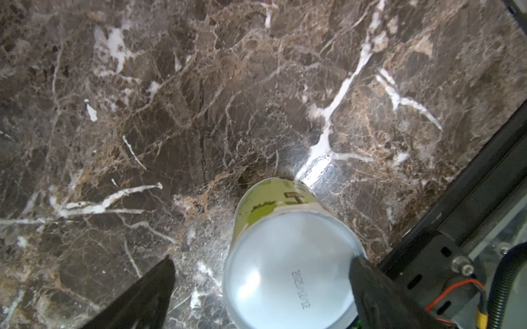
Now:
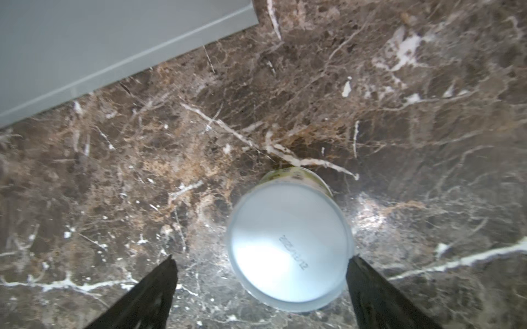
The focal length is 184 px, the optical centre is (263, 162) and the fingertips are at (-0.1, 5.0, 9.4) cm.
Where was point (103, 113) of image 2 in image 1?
out of view
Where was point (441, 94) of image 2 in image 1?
[173, 70]
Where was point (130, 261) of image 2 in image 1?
out of view
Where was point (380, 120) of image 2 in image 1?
[142, 123]
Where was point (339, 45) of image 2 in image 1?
[53, 74]
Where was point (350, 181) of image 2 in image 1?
[157, 193]
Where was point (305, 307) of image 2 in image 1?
out of view
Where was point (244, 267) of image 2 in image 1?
out of view
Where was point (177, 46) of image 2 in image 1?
out of view
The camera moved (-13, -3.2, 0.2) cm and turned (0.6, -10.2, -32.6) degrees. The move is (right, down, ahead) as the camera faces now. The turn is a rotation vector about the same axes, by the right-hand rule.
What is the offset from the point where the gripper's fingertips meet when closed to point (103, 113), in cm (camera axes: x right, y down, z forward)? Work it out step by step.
Match in image 1: out of view, so can't triangulate
Depth by eye ≈ 20.0 cm
Right of the camera ≈ -17.5 cm
Down from the camera ≈ -5.1 cm
From the fingertips = (right, down, depth) − fingertips = (-17.5, -5.1, 20.0) − (-0.1, 5.0, 9.4) = (-17.4, -10.1, 10.6) cm
Between the fingers? no
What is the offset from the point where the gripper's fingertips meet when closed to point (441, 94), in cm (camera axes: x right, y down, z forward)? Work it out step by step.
Match in image 1: (173, 70)
Lens distortion: small
With the camera's turn undone = (173, 70) rotated by (-0.6, 10.2, 32.6) degrees = (268, 52)
Parallax in x = 268 − 441 = -173 px
Pixels from centre = 268 − 263 = 5 px
Depth = (focal length × move right − pixels from centre × move ahead) / parallax = (184 × (-13) − 5 × 0.2) / (-173) = (-2392 − 1) / (-173) = -2393 / (-173) = 13.8 cm
Right of the camera ≈ 13.4 cm
Down from the camera ≈ -4.8 cm
From the fingertips = (right, down, depth) − fingertips = (13.4, -4.8, 13.8) − (-0.1, 5.0, 9.4) = (13.5, -9.8, 4.4) cm
Between the fingers? no
